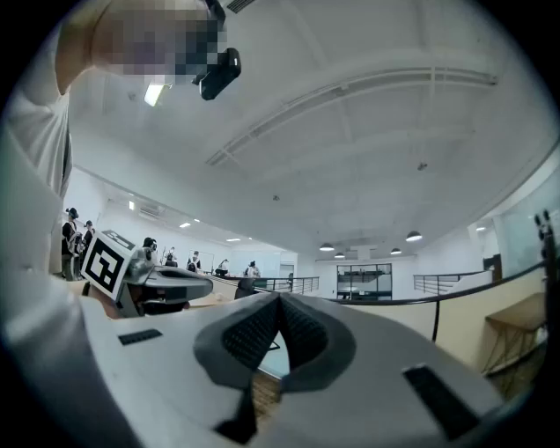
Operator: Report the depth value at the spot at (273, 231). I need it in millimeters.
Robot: Looks like 4425 millimeters.
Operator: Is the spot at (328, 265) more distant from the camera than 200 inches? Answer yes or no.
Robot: yes
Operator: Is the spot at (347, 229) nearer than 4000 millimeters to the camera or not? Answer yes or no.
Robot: no
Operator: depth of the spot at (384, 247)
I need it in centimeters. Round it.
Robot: 570 centimeters from the camera.
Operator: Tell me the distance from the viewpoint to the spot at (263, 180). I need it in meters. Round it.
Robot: The camera is 3.58 meters from the spot at (263, 180).
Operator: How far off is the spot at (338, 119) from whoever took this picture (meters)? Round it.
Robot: The depth is 1.86 meters.
